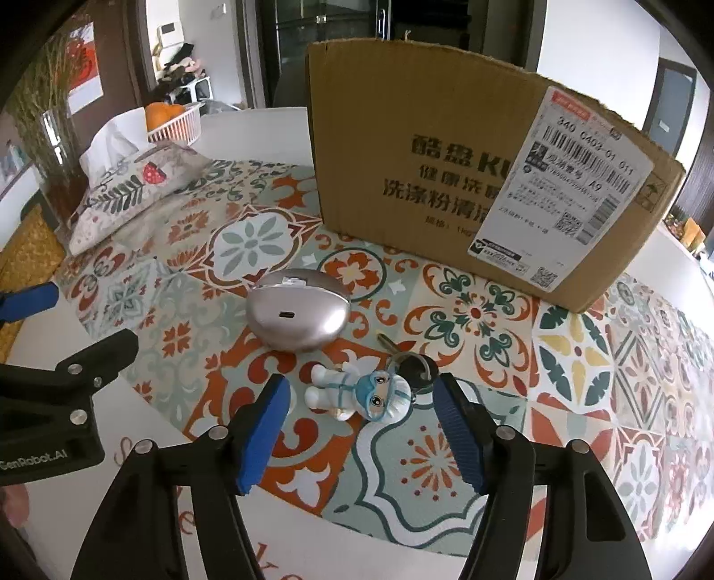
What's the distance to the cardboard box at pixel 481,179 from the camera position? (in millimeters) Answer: approx. 132 millimeters
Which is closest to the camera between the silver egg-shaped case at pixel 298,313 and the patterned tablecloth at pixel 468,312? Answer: the silver egg-shaped case
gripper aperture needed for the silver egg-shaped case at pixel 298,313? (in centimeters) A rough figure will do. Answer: approx. 6 centimeters
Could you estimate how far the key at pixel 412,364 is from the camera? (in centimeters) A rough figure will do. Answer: approx. 15 centimeters
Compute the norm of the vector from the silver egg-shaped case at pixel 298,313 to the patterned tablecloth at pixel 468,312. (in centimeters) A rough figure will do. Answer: approx. 11 centimeters
